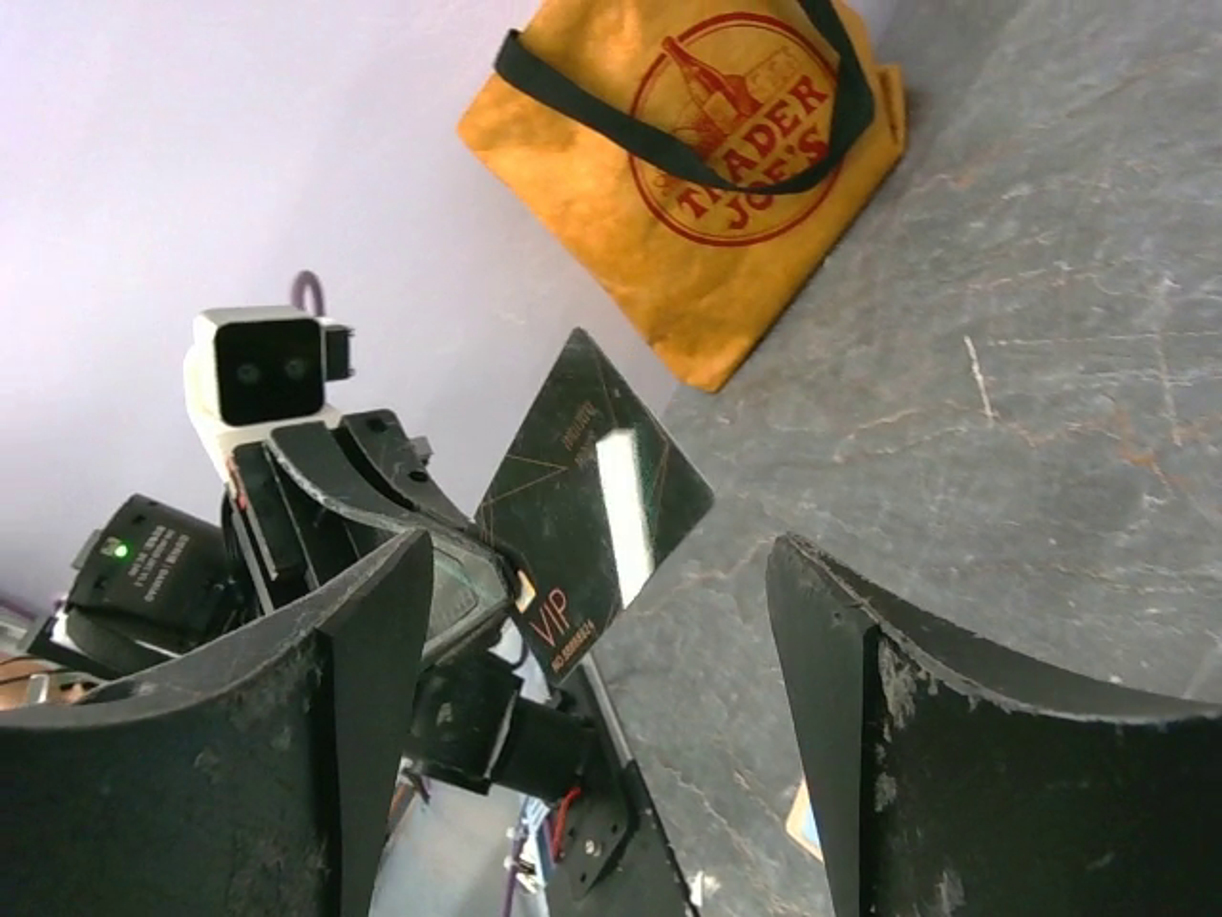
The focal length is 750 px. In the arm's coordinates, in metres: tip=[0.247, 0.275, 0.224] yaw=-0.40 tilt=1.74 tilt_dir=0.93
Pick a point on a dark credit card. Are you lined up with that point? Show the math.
Dark credit card: pixel (596, 495)
Going straight down, the gripper lands at: (1195, 862)
Gap right in the picture ~ -0.006 m
Gap up in the picture ~ 0.026 m
Picture right, in the arm's axes = (cos(yaw), sin(yaw)) = (cos(-0.40), sin(-0.40)) = (0.921, -0.389)
Picture up, in the arm's axes = (-sin(yaw), cos(yaw)) = (0.389, 0.921)
Move = gap right * picture right + gap up * picture up = -0.006 * (0.921, -0.389) + 0.026 * (0.389, 0.921) = (0.005, 0.026) m
Goal = tip + move = (0.247, 0.275) + (0.005, 0.026) = (0.252, 0.301) m
Distance to move = sqrt(0.005**2 + 0.026**2) = 0.026 m
Lined up (within 0.02 m)? 0.026 >= 0.02, so no
